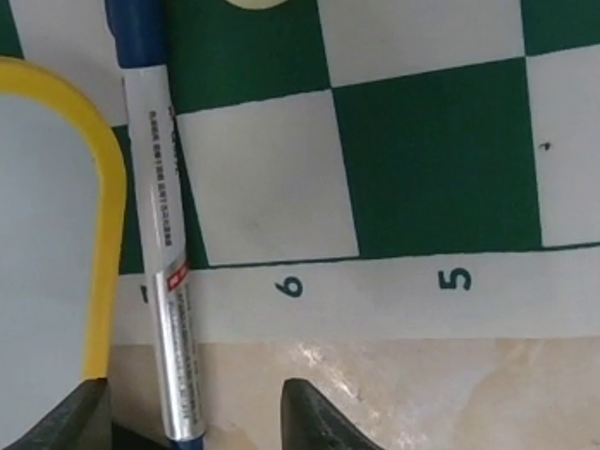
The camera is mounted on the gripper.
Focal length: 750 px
The scene depth at point <31, 212> is 147 millimetres.
The range from the camera to point <459, 358> is 165 millimetres.
Of point <537, 79> and point <30, 54>, nearest the camera position is point <537, 79>.
Looking through the camera, point <313, 280> is about 170 millimetres away.
Point <248, 67> lies at roughly 160 millimetres from the camera.
The photo places point <561, 81> at a depth of 141 millimetres.
